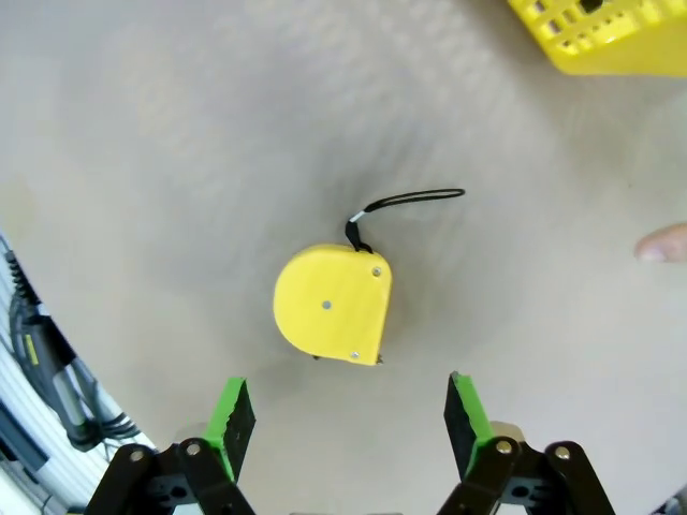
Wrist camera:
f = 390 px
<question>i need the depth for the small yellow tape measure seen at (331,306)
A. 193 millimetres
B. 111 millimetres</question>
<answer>A. 193 millimetres</answer>
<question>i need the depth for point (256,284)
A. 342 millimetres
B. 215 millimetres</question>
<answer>B. 215 millimetres</answer>
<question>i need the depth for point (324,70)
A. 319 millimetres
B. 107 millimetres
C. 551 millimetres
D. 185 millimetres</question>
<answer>D. 185 millimetres</answer>
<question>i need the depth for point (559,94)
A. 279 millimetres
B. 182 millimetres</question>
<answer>B. 182 millimetres</answer>
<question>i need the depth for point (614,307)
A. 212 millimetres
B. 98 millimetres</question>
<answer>A. 212 millimetres</answer>
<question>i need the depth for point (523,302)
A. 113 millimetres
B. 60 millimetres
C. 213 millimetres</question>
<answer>C. 213 millimetres</answer>
